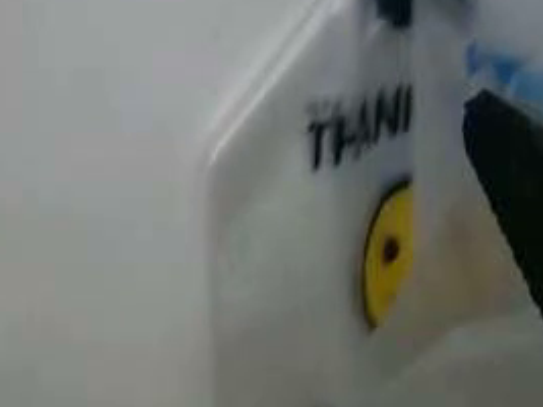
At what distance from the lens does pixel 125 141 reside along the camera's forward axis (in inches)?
15.86

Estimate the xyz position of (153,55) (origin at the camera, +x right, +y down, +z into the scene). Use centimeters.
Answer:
(-7.3, -6.9, 40.2)

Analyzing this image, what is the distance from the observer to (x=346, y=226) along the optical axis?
1.496 ft

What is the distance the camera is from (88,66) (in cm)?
38.6

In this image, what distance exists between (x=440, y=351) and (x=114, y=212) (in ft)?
0.796

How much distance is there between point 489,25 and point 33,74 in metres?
0.306

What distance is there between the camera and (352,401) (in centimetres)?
47.8

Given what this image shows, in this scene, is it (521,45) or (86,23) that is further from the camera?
(521,45)

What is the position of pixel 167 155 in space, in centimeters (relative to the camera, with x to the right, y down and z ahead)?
(-6.6, -2.3, 41.5)

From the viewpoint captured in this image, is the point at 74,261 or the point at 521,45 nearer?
the point at 74,261

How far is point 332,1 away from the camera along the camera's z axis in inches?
17.06

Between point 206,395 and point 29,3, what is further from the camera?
point 206,395

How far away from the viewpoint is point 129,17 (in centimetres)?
39.2

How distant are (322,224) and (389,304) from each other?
0.068m

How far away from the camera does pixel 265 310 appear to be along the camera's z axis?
447 millimetres

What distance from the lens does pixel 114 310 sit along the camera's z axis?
417 mm

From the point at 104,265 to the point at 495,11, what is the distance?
29.2 cm

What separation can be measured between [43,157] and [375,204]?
0.220 metres

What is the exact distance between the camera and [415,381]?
49.7 centimetres

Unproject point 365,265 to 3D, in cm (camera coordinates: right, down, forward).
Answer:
(6.0, 2.9, 46.7)

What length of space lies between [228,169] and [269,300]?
0.071m
